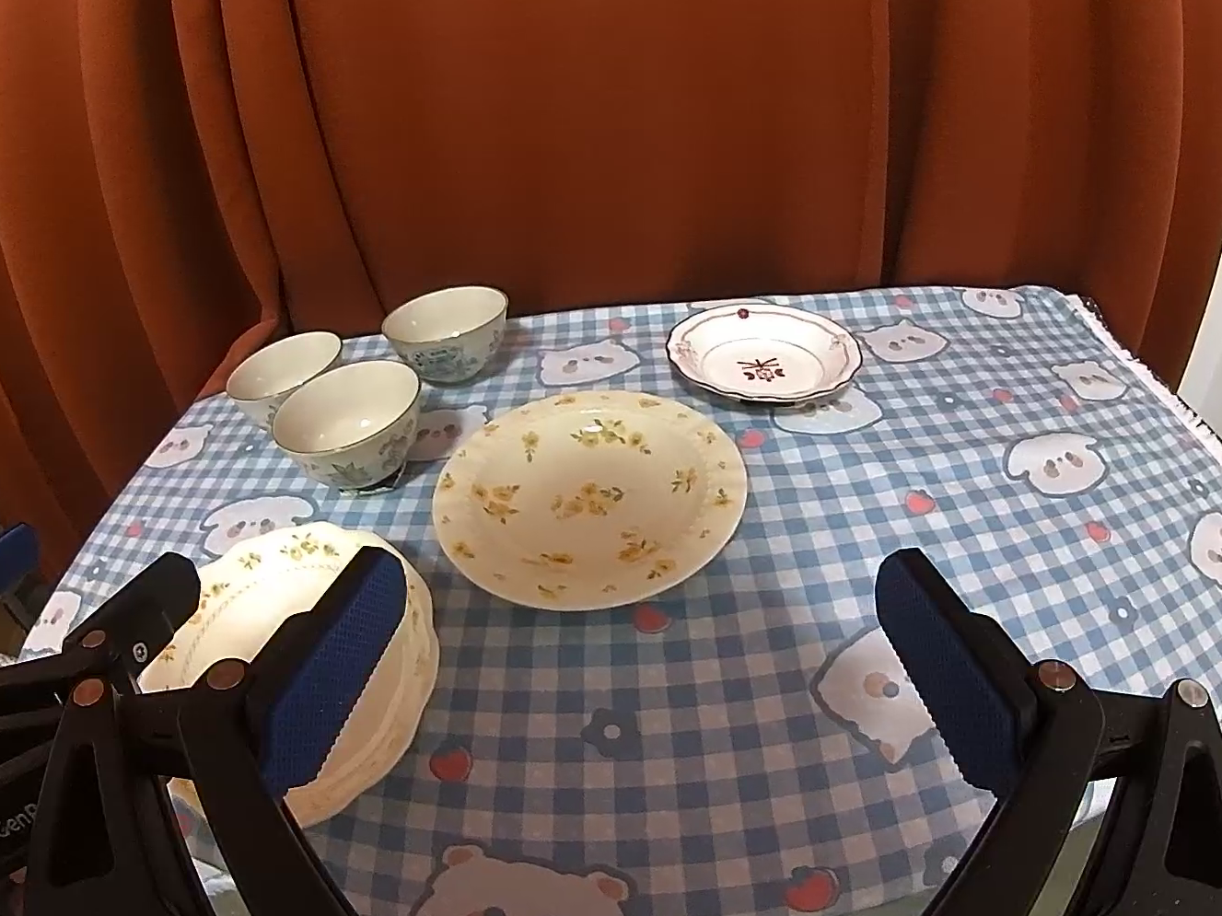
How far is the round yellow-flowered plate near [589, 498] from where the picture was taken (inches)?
15.3

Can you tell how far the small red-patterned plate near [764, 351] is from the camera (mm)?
545

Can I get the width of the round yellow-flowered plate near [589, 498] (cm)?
20.3

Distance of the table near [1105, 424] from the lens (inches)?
16.3

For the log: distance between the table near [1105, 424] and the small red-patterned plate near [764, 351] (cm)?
36.3

